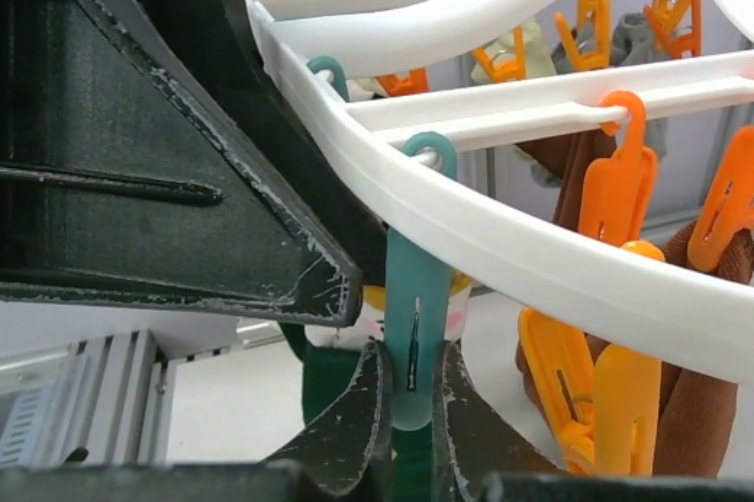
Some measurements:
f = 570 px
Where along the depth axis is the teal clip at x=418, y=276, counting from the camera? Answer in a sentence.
The distance from the camera to the teal clip at x=418, y=276 is 0.122 m.
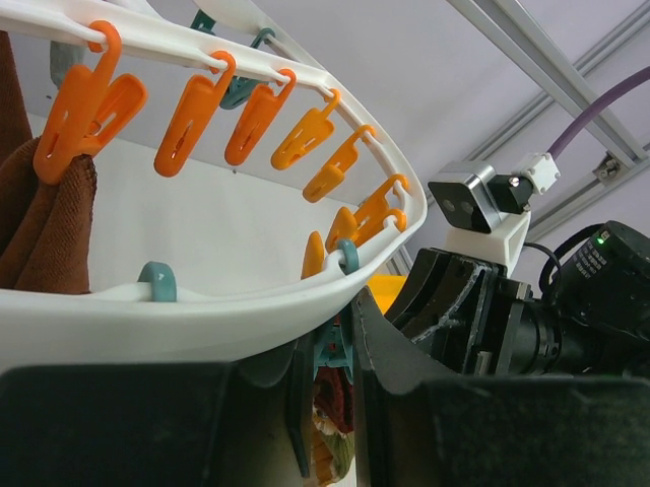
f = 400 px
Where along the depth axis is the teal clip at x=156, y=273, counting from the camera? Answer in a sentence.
The distance from the camera to the teal clip at x=156, y=273 is 0.081 m.
